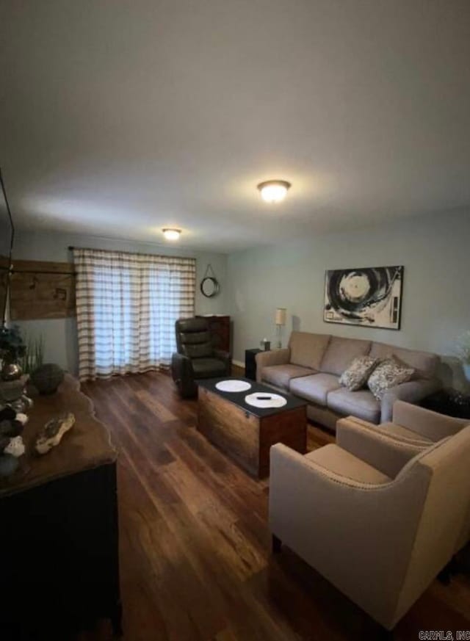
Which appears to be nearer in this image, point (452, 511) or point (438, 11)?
point (438, 11)

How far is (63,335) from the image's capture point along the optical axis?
14.9ft

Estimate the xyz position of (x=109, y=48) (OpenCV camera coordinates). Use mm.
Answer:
(-453, -986, 1057)

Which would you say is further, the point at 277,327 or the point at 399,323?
the point at 277,327

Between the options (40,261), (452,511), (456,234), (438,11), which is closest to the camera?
(438,11)

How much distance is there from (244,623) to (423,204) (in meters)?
3.37

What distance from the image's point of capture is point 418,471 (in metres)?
1.01

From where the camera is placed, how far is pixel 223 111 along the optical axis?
1.41 meters

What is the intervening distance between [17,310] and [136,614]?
4146 mm

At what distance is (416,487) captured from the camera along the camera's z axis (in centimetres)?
101

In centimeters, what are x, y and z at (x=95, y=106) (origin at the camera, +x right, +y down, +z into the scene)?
(-67, -102, 140)

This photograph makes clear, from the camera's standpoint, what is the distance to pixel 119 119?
149cm

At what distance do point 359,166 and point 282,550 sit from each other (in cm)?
244

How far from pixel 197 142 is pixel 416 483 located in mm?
1927

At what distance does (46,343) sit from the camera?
4.40 metres

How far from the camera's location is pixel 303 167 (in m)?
2.01

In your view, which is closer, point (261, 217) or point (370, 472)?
point (370, 472)

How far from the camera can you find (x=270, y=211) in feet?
10.0

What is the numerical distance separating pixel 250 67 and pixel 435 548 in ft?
6.85

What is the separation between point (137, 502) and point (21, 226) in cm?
385

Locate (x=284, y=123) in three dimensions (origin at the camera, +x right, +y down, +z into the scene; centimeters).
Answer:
(25, -101, 150)

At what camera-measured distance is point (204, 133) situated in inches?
62.7

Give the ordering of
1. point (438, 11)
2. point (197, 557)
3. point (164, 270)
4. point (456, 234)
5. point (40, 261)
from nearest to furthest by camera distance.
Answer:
point (438, 11)
point (197, 557)
point (456, 234)
point (40, 261)
point (164, 270)
